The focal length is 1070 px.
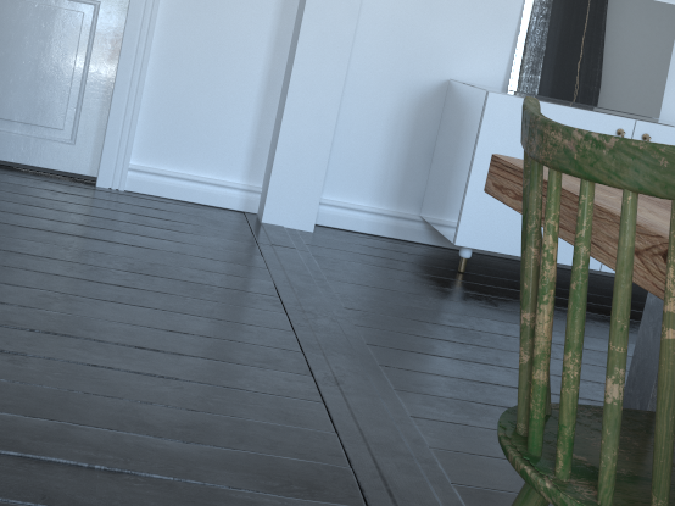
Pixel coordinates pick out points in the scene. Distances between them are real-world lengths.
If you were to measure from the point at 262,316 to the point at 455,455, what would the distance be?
89cm

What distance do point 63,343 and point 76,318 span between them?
0.66ft

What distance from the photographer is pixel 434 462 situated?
93.5 inches

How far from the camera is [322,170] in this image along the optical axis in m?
4.48

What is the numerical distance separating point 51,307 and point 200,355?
43cm

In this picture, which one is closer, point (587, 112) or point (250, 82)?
point (587, 112)

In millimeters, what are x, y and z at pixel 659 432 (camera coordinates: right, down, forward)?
(307, 169, 1094)

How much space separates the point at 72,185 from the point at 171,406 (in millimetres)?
2285

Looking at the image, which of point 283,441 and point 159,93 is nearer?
point 283,441

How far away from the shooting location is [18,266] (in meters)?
3.09

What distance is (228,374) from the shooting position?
8.58 ft

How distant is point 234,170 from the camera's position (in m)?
4.62

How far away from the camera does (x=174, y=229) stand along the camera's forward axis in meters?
4.01

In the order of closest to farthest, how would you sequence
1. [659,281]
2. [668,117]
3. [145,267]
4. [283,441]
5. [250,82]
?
[659,281], [283,441], [145,267], [250,82], [668,117]

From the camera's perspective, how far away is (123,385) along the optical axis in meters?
2.39

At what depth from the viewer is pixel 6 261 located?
3115 millimetres

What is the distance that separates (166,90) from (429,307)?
1.55 metres

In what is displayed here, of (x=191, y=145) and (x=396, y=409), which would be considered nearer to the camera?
(x=396, y=409)

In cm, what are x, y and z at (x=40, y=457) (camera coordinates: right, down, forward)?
(-54, 37, 195)

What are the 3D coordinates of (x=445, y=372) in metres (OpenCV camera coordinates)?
(0.29, 0.32, 3.03)

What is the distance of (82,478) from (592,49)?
346cm

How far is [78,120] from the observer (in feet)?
14.8

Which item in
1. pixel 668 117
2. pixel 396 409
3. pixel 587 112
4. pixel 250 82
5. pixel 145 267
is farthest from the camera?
pixel 668 117
